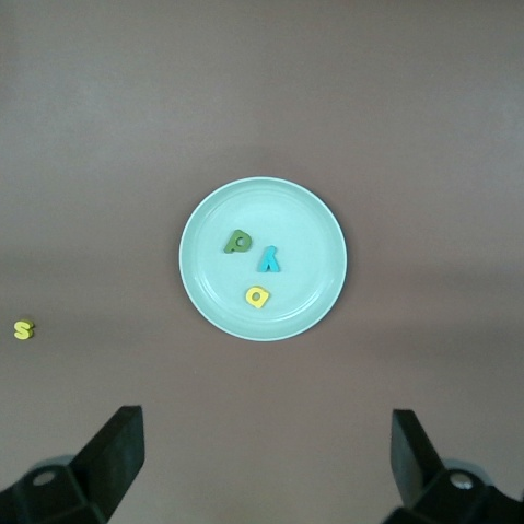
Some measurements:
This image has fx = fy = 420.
Prompt: Estimate depth: the green plate at pixel <297, 213>.
Response: 0.507 m

Prompt: Follow the gripper's pointing line: does it get within 0.03 m of the green plate at pixel <297, 213>? Reply YES or NO.
Response: NO

